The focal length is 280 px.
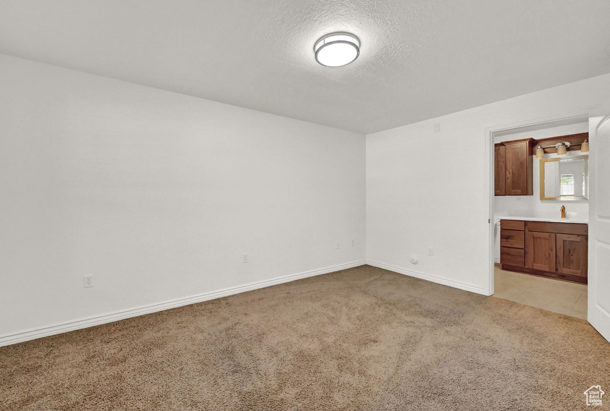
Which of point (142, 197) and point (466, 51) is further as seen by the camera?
point (142, 197)

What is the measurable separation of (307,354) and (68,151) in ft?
9.06

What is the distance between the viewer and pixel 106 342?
232cm

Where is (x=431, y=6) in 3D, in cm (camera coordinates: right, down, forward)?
(78, -123, 170)

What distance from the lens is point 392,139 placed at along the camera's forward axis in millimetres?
4566

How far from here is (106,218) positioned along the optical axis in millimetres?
2705

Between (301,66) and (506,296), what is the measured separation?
3.59 metres

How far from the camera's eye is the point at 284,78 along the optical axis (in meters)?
2.71

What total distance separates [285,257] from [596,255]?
330 cm

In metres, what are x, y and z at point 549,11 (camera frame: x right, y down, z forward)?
(1.53, -1.21, 1.73)

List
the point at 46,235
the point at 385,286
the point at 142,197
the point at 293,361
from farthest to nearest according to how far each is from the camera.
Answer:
1. the point at 385,286
2. the point at 142,197
3. the point at 46,235
4. the point at 293,361

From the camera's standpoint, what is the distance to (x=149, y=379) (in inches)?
72.2

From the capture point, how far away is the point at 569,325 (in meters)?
2.58

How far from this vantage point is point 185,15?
181cm

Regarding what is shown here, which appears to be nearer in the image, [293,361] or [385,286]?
[293,361]

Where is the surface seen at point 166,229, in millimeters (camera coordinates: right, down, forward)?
(-1527, 263, 3041)

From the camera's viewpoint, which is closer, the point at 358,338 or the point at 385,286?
the point at 358,338

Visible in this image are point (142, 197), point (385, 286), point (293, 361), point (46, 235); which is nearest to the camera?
point (293, 361)

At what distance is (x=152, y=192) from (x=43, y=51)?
1413mm

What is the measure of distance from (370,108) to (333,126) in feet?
3.21

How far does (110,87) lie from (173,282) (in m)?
2.09

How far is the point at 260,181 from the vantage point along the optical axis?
3.75m

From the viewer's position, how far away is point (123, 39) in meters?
2.07
